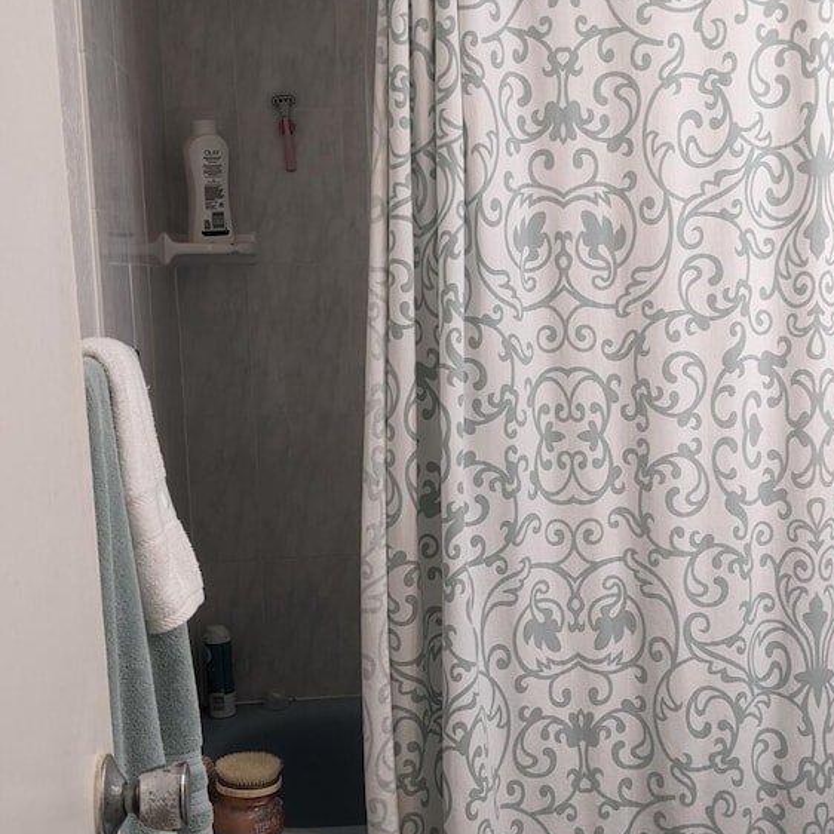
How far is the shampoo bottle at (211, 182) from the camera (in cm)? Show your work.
Edge pixels: (204, 120), (211, 241)
Actual span: about 23.9 cm
Span in the image = sqrt((211 - 204)^2 + (241 - 120)^2) = 121 px
Focal length: about 1330 px
Distance = focal length * actual span / span in the image = 1330 * 23.9 / 121 = 262.7 cm
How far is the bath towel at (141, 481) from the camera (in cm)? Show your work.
Edge pixels: (113, 340), (180, 627)
Actual span: about 33.6 cm
Span in the image = sqrt((180 - 113)^2 + (627 - 340)^2) = 295 px
Distance = focal length * actual span / span in the image = 1330 * 33.6 / 295 = 151.5 cm
